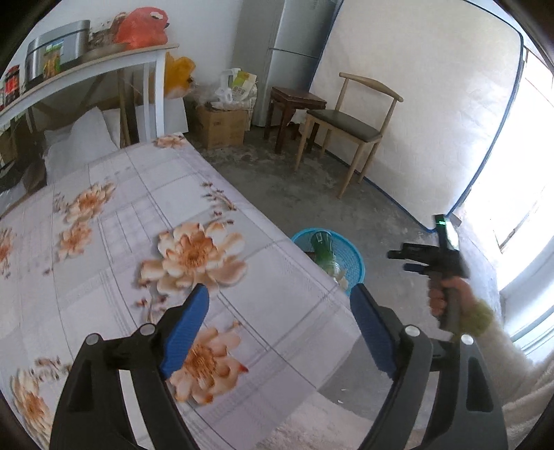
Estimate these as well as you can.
Prompt: What is the depth value of the spot at pixel (231,119)?
a) 2.6 m b) 1.3 m
Response: b

Prompt: what is distance of the spot at pixel (353,192) to the camera
a) 1.3 m b) 2.6 m
Response: a

Prompt: distance from camera to the spot at pixel (422,109)?
a) 0.3 m b) 0.9 m c) 1.8 m d) 0.5 m
Response: b

Prompt: Going by depth from the camera, is the spot at pixel (245,143) the nearer one relative to the spot at pixel (315,216)?
a) No b) Yes
Response: a

Prompt: How far does the spot at pixel (198,60) lie from the point of view of this shot?
a) 0.8 m b) 1.4 m
Response: b

